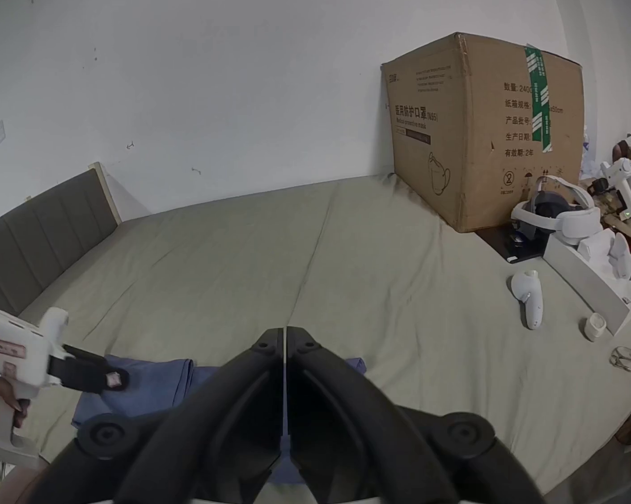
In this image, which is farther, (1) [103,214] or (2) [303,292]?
(1) [103,214]

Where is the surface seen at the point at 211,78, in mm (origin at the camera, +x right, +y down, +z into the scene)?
(-434, -746, 856)

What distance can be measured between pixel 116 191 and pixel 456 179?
1.564 metres

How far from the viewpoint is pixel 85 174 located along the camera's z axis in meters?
0.882

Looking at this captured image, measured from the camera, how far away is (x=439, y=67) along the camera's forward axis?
1.595 ft

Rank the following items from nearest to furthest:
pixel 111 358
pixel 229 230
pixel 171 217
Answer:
pixel 111 358 → pixel 229 230 → pixel 171 217

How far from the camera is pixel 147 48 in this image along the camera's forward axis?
720 millimetres

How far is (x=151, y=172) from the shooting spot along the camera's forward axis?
41.52 inches

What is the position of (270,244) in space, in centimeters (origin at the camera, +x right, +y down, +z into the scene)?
(-12.5, -2.0, 69.9)

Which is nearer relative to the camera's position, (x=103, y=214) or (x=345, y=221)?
(x=345, y=221)

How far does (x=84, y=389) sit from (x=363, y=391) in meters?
0.361

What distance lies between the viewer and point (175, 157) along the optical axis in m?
1.031

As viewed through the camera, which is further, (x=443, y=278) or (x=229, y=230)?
(x=229, y=230)

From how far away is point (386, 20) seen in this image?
75.9 centimetres

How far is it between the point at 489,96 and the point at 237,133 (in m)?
0.969

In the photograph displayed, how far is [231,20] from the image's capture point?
0.719 metres

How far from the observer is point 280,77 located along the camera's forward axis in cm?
88.6

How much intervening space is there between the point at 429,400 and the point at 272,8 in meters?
1.312

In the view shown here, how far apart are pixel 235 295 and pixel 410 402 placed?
0.394 metres

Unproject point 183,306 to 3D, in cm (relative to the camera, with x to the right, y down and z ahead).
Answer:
(-28.9, 12.7, 50.6)

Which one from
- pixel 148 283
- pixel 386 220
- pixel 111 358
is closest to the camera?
pixel 111 358

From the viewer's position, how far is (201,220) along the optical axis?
3.113 ft

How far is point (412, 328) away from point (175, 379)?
39.8 centimetres
